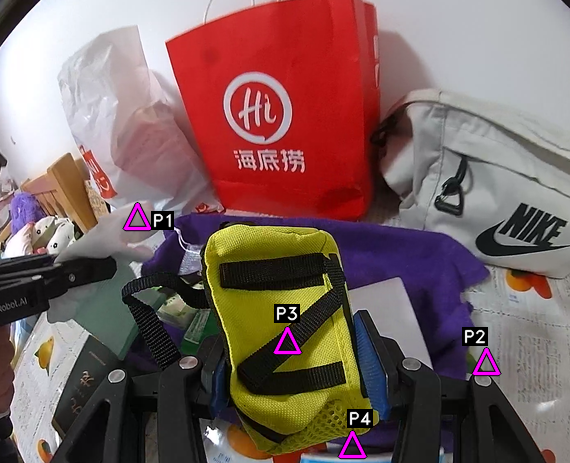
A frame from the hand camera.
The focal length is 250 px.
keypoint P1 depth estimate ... 168 millimetres
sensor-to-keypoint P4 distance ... 125 millimetres
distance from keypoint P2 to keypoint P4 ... 152 millimetres
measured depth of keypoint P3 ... 91 millimetres
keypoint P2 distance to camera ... 157 millimetres
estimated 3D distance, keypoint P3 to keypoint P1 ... 148 millimetres
